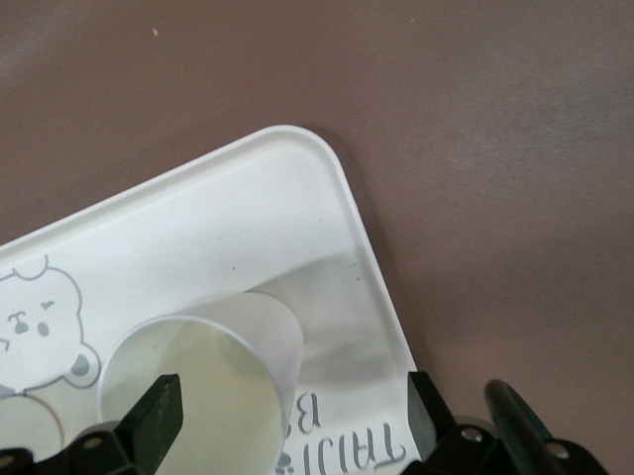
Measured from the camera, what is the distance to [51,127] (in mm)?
238

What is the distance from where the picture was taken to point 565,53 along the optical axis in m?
0.189

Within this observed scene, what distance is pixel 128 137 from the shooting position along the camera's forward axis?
0.230 meters

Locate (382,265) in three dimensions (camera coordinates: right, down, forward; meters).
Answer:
(0.035, 0.015, 0.213)

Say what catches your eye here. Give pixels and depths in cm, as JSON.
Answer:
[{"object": "tray", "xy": [296, 197], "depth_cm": 21.3}, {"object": "cup", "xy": [197, 387], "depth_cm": 19.8}]

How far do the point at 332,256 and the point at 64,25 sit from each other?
0.214 m

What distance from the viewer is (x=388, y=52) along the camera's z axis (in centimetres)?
20.2

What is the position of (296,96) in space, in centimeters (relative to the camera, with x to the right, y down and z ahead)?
(-1.3, -7.9, 21.2)

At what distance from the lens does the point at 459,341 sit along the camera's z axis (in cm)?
21.0

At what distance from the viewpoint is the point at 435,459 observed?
9.2cm

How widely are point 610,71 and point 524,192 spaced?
6.9 cm

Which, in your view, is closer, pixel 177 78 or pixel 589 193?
pixel 589 193

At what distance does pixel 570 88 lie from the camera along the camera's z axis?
190 millimetres

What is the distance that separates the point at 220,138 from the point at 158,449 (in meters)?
0.160

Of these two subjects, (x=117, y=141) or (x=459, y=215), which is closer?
(x=459, y=215)

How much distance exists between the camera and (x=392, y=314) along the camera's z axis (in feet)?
0.677

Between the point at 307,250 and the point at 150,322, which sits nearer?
the point at 150,322

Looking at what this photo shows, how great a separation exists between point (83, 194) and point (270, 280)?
132mm
